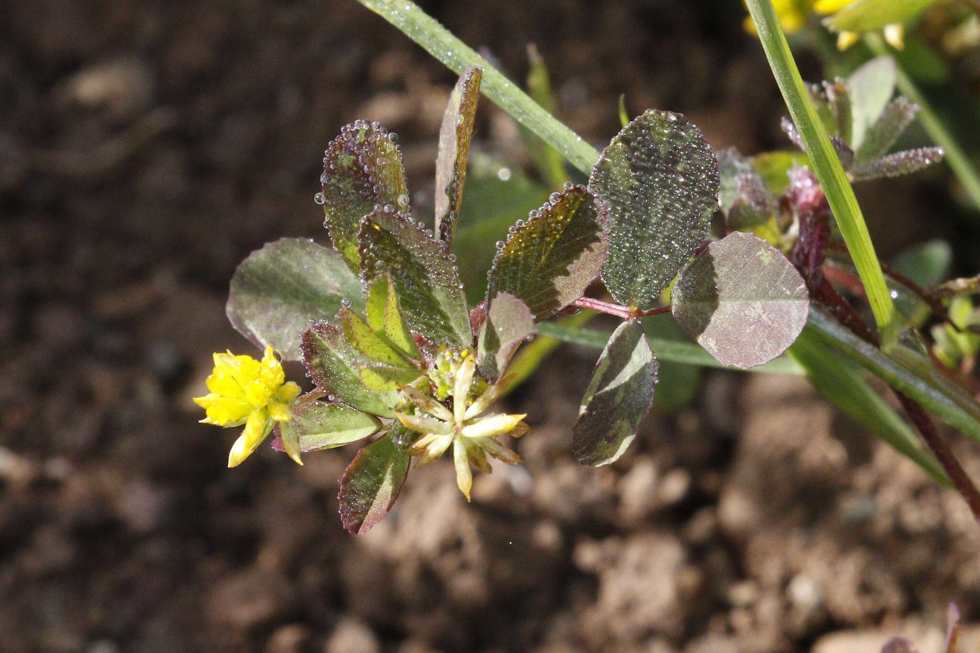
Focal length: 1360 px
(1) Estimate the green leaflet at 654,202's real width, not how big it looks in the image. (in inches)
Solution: 0.3 inches
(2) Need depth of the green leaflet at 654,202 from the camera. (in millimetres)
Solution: 74 millimetres
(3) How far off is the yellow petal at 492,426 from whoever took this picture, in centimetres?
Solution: 6.5 centimetres
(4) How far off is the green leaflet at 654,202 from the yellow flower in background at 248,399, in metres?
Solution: 0.024 metres
